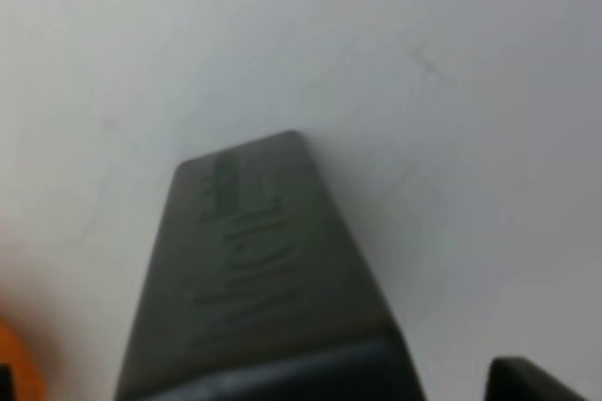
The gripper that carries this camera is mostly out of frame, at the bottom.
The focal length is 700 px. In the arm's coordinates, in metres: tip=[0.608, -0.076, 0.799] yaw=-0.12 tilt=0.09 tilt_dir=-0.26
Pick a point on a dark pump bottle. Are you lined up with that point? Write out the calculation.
Dark pump bottle: pixel (260, 285)
Spot straight below the gripper: (225, 246)
Gap right in the image ≈ -0.003 m
Gap up in the image ≈ 0.031 m (measured parallel to the ground, though from here the point appears below the landing spot)
Image right, in the arm's axes = (cos(yaw), sin(yaw)) = (cos(-0.12), sin(-0.12)) = (0.993, -0.120)
Image up, in the arm's axes = (-sin(yaw), cos(yaw)) = (0.120, 0.993)
Move = gap right × image right + gap up × image up = -0.003 × (0.993, -0.120) + 0.031 × (0.120, 0.993) = (0.001, 0.031) m
Target = tip + move = (0.608, -0.076) + (0.001, 0.031) = (0.609, -0.045) m
Length of the move = √(0.001² + 0.031²) = 0.031 m
Lined up (within 0.02 m)? 0.031 ≥ 0.02, so no
